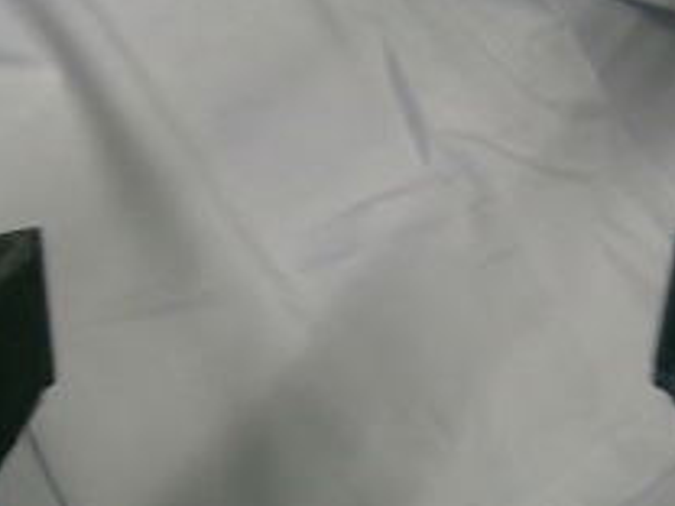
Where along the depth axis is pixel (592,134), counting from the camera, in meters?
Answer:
approximately 0.236 m
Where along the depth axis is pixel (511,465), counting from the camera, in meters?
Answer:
approximately 0.181 m
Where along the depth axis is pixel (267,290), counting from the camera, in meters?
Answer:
approximately 0.185 m
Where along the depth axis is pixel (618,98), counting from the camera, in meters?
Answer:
approximately 0.247 m
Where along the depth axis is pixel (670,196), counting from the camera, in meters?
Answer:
approximately 0.232 m
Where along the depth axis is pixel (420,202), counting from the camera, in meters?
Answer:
approximately 0.209 m
